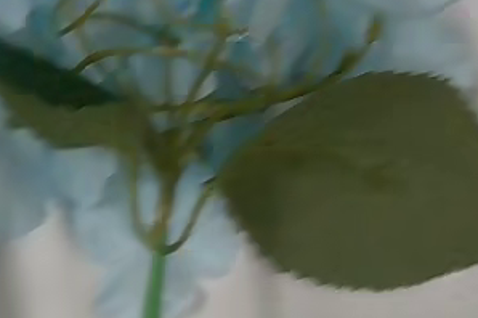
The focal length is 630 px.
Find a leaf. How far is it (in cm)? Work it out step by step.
Location: (384, 180)
Endpoints: (335, 85), (386, 288)
Span in the image = √((386 - 335)² + (288 - 85)²) = 209 px
True span ≈ 7.5 cm
Depth = focal length · true span / span in the image = 630 · 7.5 / 209 = 22.6 cm
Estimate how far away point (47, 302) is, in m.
0.239
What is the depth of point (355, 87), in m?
0.227
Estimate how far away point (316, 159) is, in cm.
23.0
